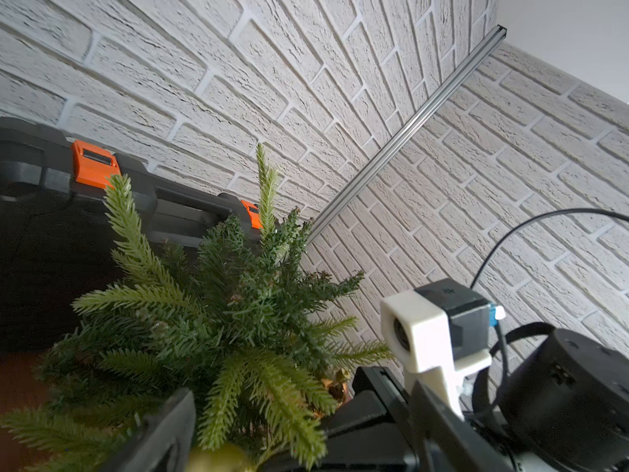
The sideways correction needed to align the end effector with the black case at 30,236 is 0.238 metres to the left.
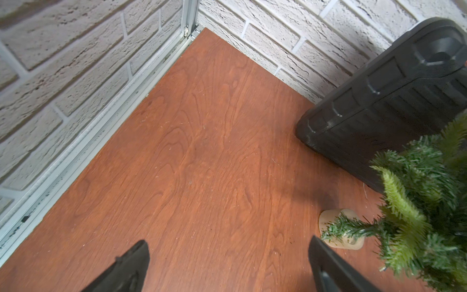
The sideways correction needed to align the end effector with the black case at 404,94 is 0.274 metres to the right.
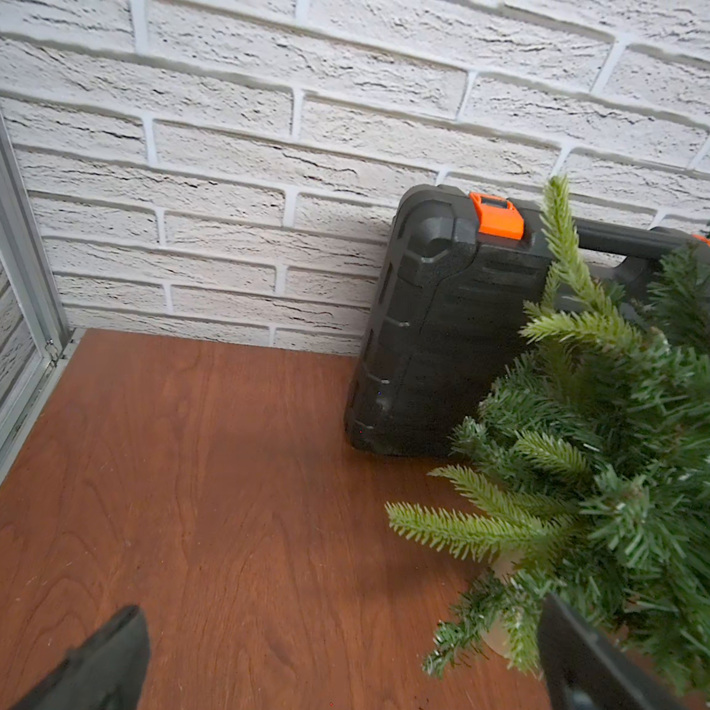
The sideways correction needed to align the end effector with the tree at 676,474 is 0.181 metres to the right.
